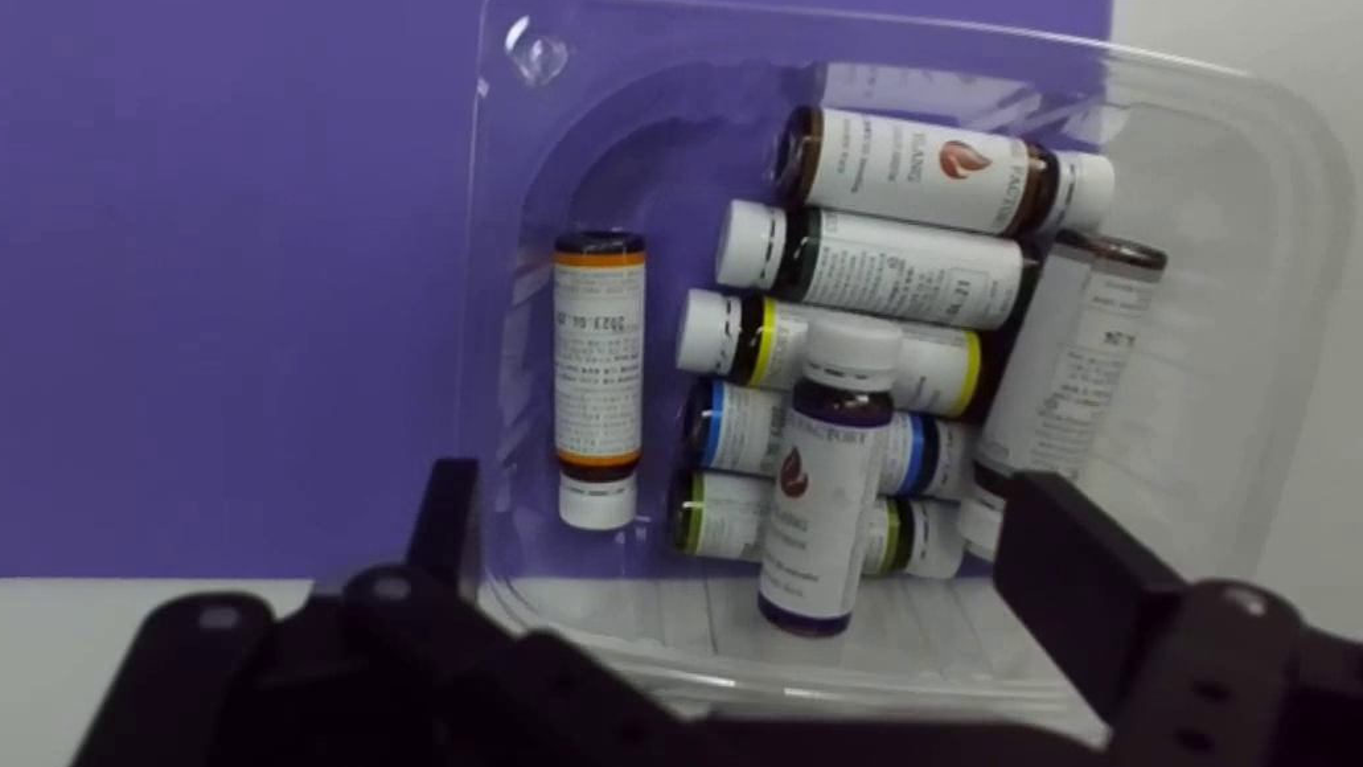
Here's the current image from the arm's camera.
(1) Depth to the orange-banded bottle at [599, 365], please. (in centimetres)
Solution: 24.8 cm
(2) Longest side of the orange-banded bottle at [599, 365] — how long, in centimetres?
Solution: 8.2 cm
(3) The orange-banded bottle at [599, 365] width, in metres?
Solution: 0.023 m
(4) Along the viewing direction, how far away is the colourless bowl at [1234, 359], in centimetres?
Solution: 27.7 cm
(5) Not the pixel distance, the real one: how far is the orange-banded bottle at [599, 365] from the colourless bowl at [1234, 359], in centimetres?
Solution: 18.5 cm
